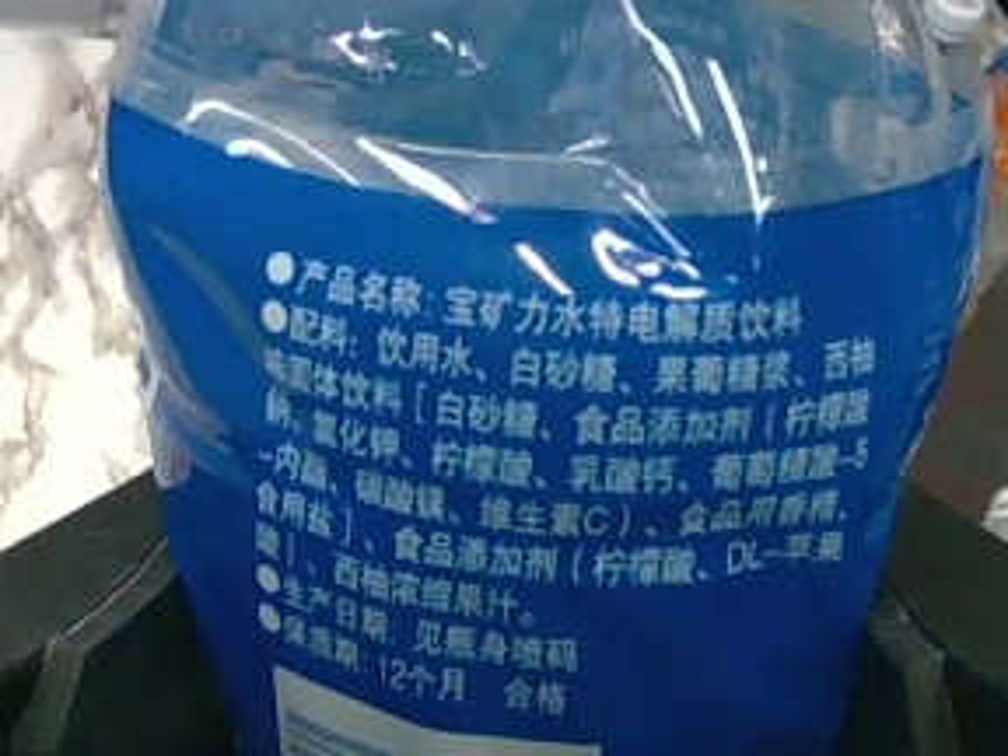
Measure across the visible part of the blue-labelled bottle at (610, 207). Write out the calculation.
True span ≈ 5.4 cm
Endpoints: (133, 292), (977, 142)
Span in the image = √((977 - 133)² + (292 - 142)²) = 857 px
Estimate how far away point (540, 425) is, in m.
0.07
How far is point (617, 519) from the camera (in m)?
0.08
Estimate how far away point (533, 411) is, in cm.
7.5
